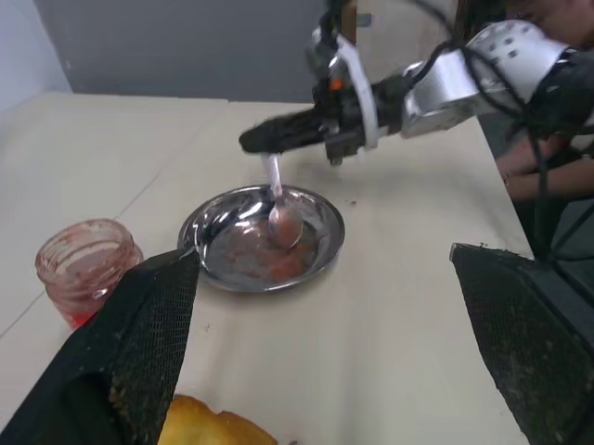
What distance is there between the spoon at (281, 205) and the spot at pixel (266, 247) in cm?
approx. 4.8 cm

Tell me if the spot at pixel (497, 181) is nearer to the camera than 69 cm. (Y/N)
Y

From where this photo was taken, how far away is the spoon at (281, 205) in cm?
approx. 34.9 cm

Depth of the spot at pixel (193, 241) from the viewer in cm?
approx. 31.6 cm

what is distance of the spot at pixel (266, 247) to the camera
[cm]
approx. 32.4 cm

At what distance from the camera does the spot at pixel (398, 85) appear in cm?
approx. 29.5 cm

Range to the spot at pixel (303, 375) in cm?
approx. 24.1 cm

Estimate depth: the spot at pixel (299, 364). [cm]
approx. 24.7 cm

